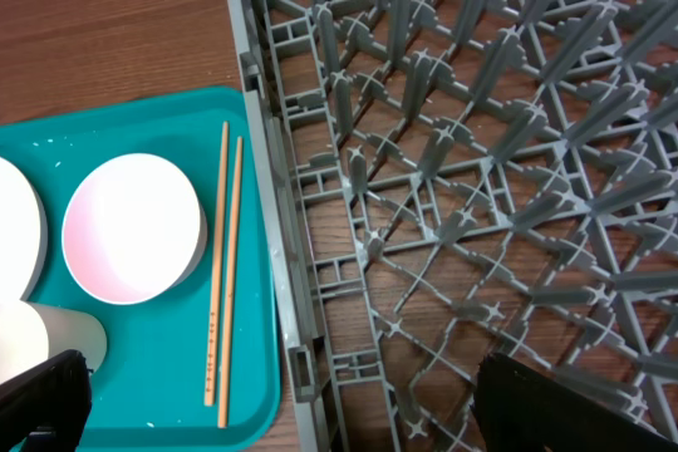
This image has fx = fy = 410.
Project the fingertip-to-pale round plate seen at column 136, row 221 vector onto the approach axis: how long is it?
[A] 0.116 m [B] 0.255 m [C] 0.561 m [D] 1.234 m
B
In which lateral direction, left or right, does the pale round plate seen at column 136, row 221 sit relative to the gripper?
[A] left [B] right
A
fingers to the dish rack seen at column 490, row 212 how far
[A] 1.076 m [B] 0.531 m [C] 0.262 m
C
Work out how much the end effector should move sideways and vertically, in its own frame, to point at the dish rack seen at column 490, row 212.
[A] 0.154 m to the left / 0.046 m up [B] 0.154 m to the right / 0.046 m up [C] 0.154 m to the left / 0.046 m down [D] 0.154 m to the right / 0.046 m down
D
